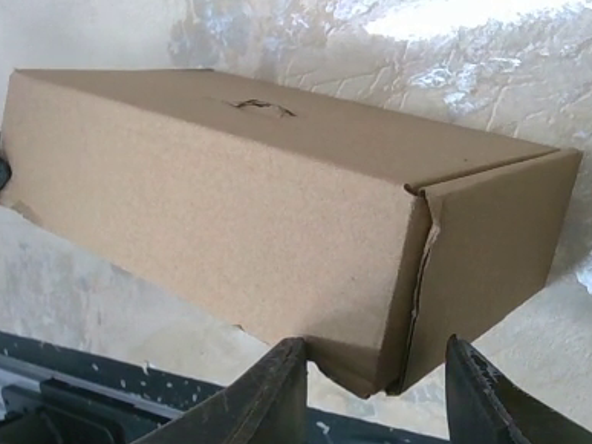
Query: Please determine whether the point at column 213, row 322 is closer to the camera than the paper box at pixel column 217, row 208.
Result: no
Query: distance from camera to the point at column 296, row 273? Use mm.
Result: 147 mm or so.
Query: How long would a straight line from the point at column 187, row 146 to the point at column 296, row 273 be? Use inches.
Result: Straight line: 2 in.
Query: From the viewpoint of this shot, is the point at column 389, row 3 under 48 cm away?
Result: yes
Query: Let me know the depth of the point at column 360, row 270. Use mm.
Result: It's about 134 mm away.
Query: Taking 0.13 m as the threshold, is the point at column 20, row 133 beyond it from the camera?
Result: yes
